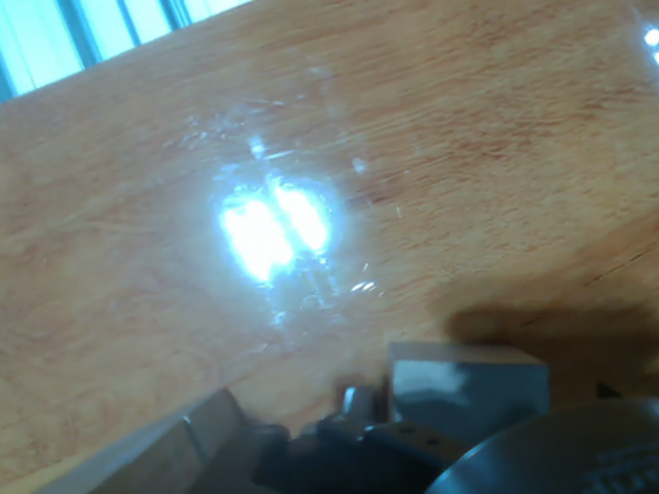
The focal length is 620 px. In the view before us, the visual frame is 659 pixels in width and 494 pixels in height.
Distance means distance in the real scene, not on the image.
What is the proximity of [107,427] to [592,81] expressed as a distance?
282 mm

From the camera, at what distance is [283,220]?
11.72 inches

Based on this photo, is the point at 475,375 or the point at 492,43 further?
the point at 492,43

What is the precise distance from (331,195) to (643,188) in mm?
150

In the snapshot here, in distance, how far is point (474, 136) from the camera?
294 mm

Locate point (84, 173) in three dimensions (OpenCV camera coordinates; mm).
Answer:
(-115, -35, 304)

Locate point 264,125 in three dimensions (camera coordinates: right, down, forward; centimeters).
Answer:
(-3.1, -5.8, 30.0)

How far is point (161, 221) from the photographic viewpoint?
0.987 ft

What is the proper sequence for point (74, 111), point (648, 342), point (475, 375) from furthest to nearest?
1. point (74, 111)
2. point (648, 342)
3. point (475, 375)

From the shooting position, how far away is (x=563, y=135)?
292 mm

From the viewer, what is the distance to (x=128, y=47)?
30.8cm

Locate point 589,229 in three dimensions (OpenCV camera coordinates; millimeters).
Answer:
(124, -8, 289)

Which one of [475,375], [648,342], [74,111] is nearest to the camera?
[475,375]

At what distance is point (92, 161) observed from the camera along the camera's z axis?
304 mm

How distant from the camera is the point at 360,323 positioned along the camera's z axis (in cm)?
29.4

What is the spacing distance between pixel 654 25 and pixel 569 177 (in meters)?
0.09

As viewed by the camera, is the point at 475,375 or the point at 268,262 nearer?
the point at 475,375

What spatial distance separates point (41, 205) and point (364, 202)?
0.15m

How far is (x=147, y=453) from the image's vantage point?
18.5cm

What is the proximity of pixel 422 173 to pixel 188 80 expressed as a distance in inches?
4.72

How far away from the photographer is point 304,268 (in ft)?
0.97

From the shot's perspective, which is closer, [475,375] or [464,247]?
[475,375]

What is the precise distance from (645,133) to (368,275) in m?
0.15
